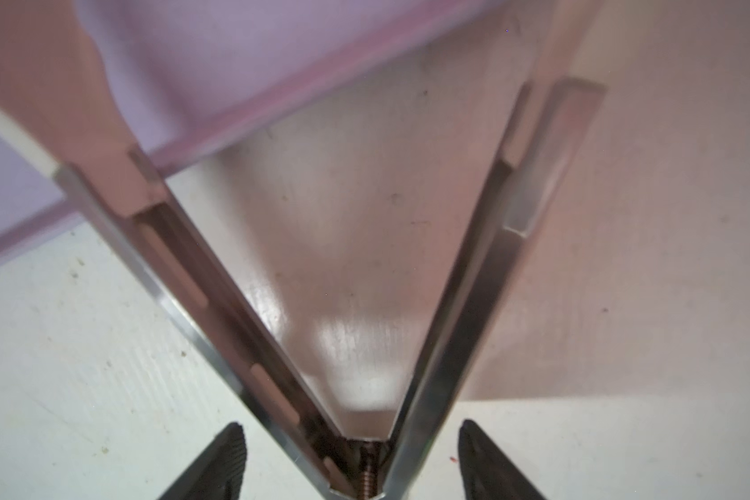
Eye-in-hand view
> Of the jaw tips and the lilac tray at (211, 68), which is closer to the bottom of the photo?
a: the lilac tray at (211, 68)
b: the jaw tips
b
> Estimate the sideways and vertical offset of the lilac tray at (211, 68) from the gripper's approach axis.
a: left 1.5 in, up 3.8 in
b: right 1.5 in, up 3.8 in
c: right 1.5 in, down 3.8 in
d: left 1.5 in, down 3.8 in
a
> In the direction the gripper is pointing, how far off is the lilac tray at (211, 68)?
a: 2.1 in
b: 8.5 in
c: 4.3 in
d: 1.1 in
d
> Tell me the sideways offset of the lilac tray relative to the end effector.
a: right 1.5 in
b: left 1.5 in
b
